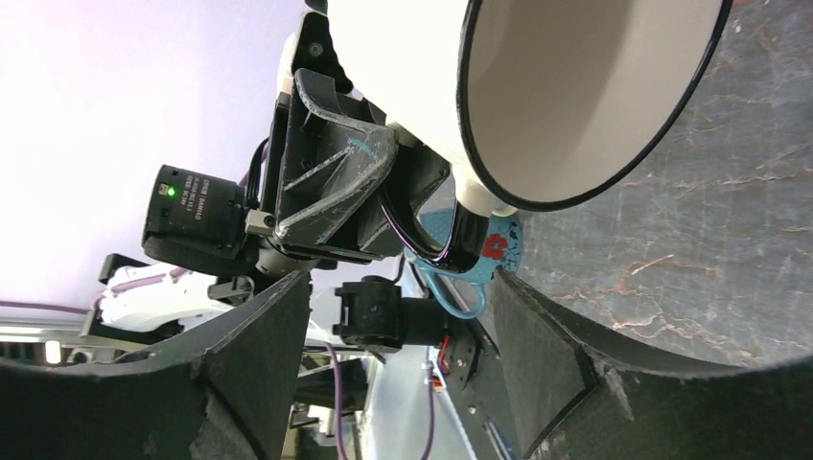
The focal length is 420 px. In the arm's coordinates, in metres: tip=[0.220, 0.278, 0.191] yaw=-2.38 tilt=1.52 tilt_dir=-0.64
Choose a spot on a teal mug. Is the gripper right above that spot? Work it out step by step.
Teal mug: pixel (500, 254)
Going straight down, the gripper lands at: (762, 320)
Offset right in the image ≈ -0.192 m
Offset up in the image ≈ 0.121 m
Image right, in the arm's axes = (cos(yaw), sin(yaw)) = (cos(-2.38), sin(-2.38)) = (-0.724, -0.690)
Image up, in the arm's axes = (-sin(yaw), cos(yaw)) = (0.690, -0.724)
Move = offset right * image right + offset up * image up = -0.192 * (-0.724, -0.690) + 0.121 * (0.690, -0.724) = (0.222, 0.045) m
New position = tip + move = (0.220, 0.278) + (0.222, 0.045) = (0.442, 0.323) m
Length of the move = sqrt(0.222^2 + 0.045^2) = 0.227 m
Lined up (within 0.02 m)? 0.227 >= 0.02, so no
